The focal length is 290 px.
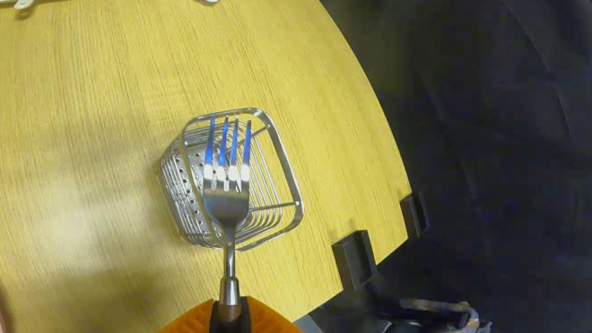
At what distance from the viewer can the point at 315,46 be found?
0.468 metres

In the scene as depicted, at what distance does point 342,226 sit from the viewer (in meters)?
0.392

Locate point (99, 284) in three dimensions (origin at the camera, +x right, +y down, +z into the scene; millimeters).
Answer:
(-169, 119, 196)

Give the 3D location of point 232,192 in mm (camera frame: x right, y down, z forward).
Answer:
(-32, 15, 146)

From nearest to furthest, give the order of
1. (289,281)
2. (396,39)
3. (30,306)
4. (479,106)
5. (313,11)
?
(30,306) → (289,281) → (313,11) → (479,106) → (396,39)

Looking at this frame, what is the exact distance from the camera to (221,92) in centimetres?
33.2

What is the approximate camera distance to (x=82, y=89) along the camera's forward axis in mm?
231

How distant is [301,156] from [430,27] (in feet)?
1.852

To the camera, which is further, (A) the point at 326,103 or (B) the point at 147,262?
(A) the point at 326,103

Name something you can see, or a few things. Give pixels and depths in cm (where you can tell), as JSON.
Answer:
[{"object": "fork", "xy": [227, 185], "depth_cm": 14.6}, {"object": "wire cutlery holder", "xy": [271, 163]}]

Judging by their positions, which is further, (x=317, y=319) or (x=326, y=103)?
(x=317, y=319)

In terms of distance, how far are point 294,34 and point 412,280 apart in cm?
108.0

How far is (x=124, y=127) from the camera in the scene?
0.251m

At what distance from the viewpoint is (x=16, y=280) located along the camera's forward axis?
5.78 inches

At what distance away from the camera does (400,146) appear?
853 mm

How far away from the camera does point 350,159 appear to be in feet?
1.436

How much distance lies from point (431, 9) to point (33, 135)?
0.816 meters

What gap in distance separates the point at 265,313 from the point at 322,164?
297mm
